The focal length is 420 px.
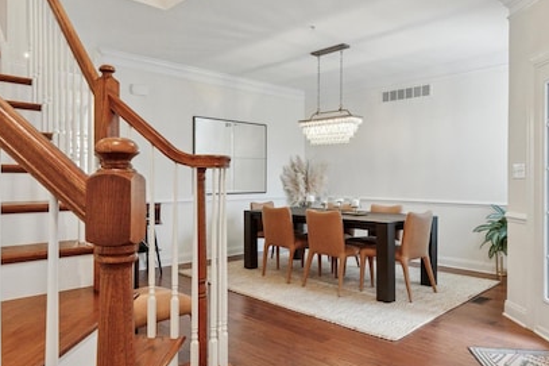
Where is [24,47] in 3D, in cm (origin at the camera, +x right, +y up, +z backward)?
(-177, 96, -296)

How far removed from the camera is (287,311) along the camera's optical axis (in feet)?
12.0

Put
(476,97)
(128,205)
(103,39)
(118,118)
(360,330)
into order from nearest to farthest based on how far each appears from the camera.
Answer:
1. (128,205)
2. (118,118)
3. (360,330)
4. (103,39)
5. (476,97)

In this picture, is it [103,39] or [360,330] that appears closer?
[360,330]

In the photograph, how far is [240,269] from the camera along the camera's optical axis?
538 cm

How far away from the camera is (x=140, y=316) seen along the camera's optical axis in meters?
2.28

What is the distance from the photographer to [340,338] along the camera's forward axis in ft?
10.0

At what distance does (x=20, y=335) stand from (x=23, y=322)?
0.13 m

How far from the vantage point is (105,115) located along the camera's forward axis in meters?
1.95

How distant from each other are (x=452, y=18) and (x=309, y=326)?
3211 mm

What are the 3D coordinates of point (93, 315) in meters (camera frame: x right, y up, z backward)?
(-0.71, -0.52, -1.63)

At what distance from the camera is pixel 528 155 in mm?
3354

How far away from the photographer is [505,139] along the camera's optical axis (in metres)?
5.29

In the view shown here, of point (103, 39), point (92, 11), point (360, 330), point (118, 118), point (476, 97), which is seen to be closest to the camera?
point (118, 118)

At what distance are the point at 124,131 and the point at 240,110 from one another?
3246 mm

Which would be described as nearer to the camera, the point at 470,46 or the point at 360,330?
the point at 360,330

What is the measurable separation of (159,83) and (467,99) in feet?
13.7

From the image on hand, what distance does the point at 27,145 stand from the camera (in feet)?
2.32

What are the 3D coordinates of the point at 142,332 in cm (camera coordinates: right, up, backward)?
(-87, -99, -272)

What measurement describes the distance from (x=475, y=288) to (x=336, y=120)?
7.92 ft

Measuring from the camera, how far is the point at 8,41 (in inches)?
115

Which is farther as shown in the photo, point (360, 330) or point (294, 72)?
point (294, 72)

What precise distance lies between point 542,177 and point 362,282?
6.10ft
